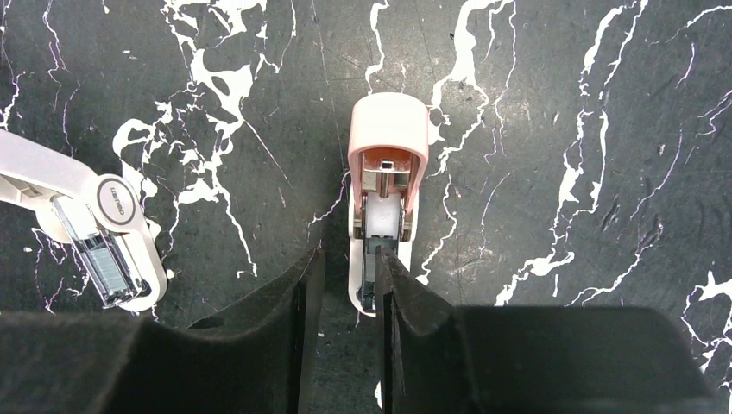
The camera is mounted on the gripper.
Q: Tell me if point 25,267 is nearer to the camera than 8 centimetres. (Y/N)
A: N
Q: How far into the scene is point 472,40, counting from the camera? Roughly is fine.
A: About 15 centimetres from the camera.
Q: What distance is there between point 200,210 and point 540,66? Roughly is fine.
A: roughly 16 centimetres
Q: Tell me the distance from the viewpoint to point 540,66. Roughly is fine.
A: Depth: 15 centimetres.
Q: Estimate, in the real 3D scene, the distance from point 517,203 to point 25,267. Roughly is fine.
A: It's about 24 centimetres.
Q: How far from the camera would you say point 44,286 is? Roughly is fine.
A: Depth: 19 centimetres.
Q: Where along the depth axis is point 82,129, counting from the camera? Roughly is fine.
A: That's 17 centimetres.
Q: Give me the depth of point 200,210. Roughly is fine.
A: 18 centimetres from the camera.
